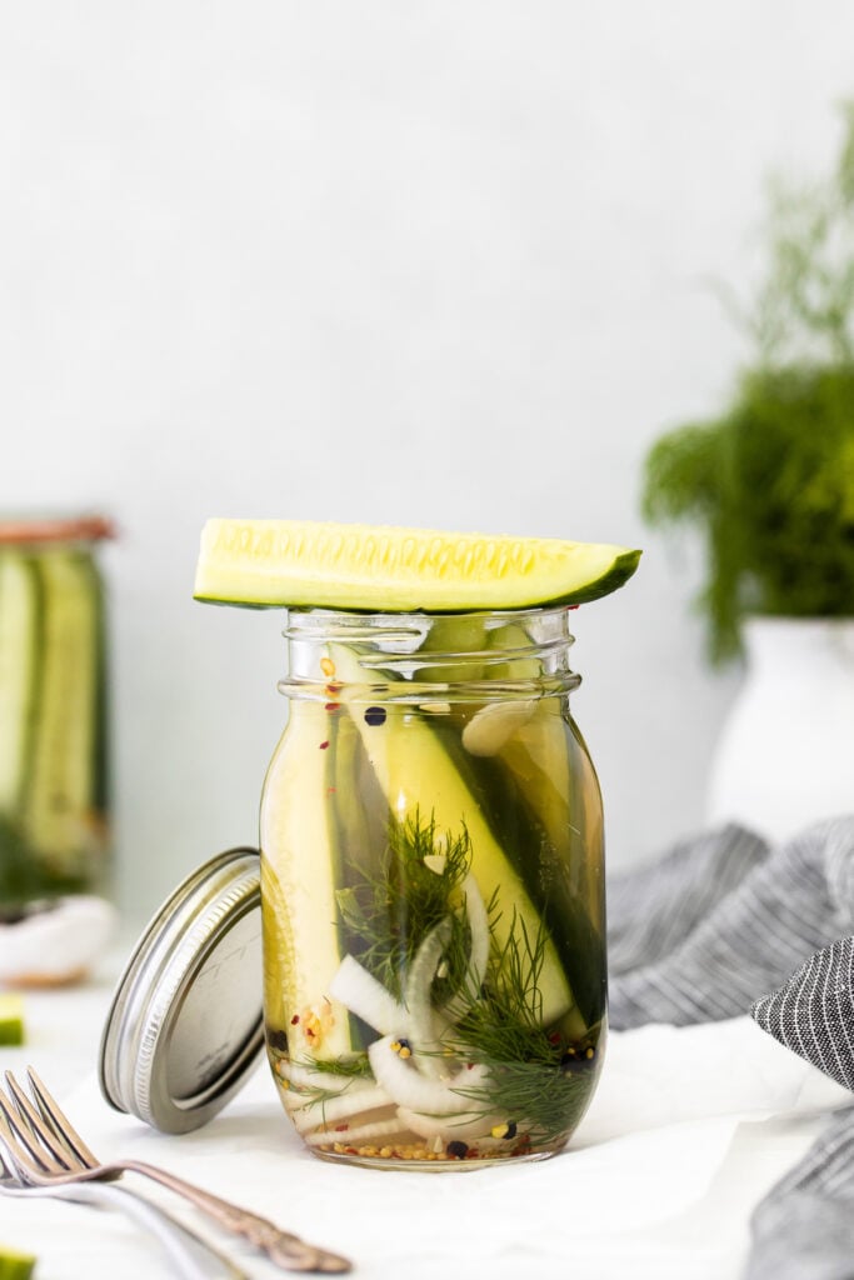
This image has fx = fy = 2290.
How much length does the silver metal jar lid near (190, 1000) have in inches?

2.8

What is the length of the sliced cucumber with seeds near (398, 566) at its widest or tallest, whichever is longer in inches?

3.8

What's the camera's distance to the onion slice in jar near (421, 1084) in inches?

20.1

How far apart are the sliced cucumber with seeds near (398, 566) and the onion slice in jar near (421, 1084) in real space, point to point in inches?

4.6

